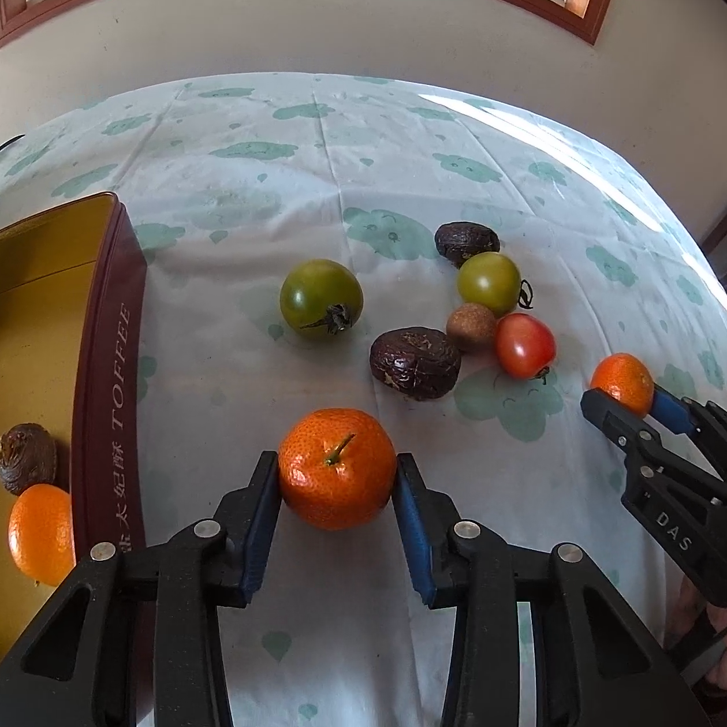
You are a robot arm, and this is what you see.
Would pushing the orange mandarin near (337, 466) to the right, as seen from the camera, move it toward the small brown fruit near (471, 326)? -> yes
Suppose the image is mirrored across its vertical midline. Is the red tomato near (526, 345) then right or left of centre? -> left
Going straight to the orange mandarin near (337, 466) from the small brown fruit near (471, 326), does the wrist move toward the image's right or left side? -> left
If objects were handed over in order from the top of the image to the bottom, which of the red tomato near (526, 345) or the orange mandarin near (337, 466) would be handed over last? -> the orange mandarin
